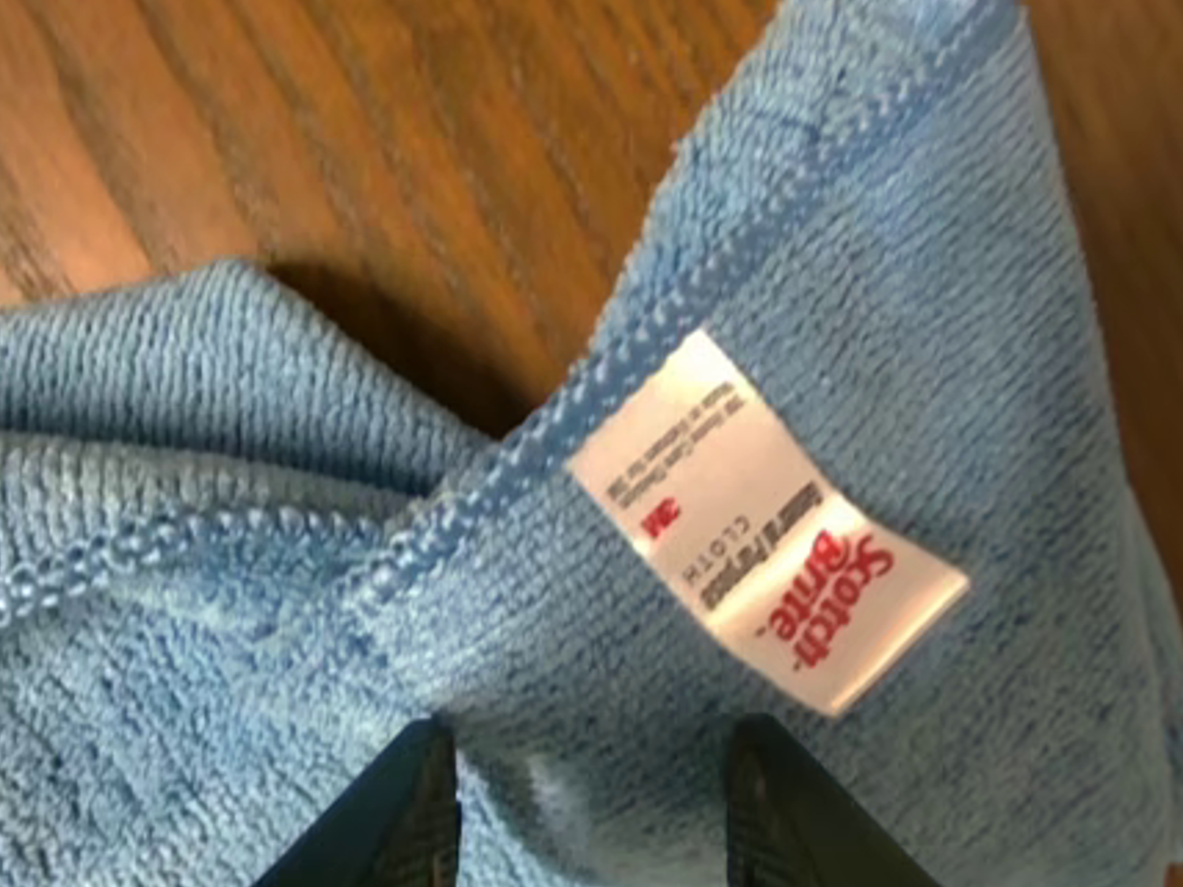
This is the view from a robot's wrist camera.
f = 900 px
(1) Looking at a transparency of this image from the side where it reads correctly, is the cloth located at (125, 554) to the left or right?
Solution: left
(2) Within the frame, could more equal-width items be lined up side by side to the left of the cloth located at (125, 554) than to its right?
Solution: no
(3) Does the right half of the photo contain less or more of the white tag located at (814, 592) than the left half?
Solution: more
